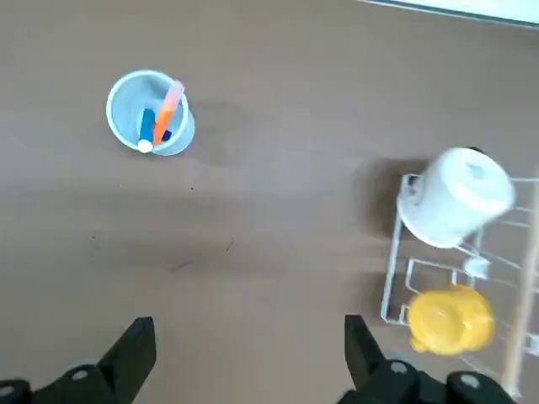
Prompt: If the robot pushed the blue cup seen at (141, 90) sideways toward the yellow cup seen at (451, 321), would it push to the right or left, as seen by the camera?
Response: right

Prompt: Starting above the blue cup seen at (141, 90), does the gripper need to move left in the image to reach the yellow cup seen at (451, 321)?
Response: no

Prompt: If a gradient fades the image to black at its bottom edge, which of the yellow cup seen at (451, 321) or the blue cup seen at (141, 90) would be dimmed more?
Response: the yellow cup

